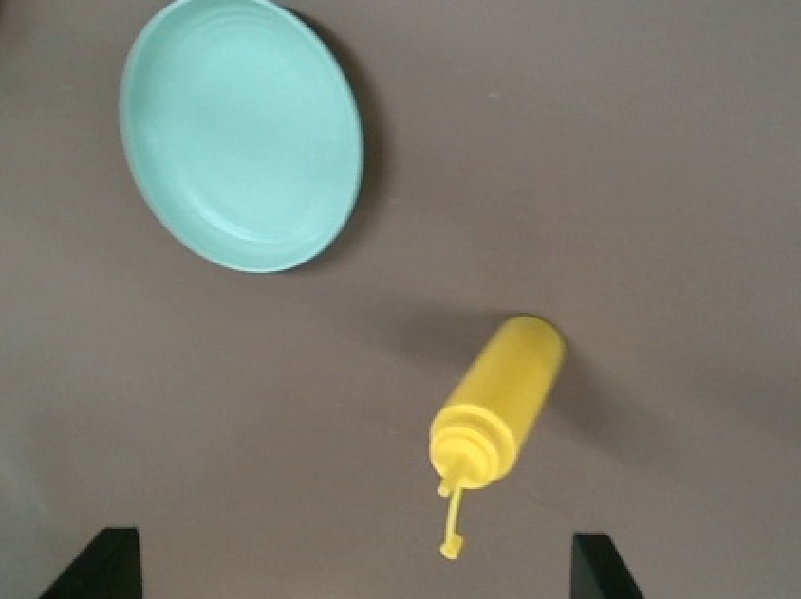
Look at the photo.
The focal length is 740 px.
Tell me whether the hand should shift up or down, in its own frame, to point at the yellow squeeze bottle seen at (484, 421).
Go down.

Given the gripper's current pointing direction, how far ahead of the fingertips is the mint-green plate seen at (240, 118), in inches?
About 15.3 in, forward only.

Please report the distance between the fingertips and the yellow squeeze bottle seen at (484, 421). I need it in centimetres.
22.2 cm in a straight line.

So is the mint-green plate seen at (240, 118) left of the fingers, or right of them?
My answer: left.

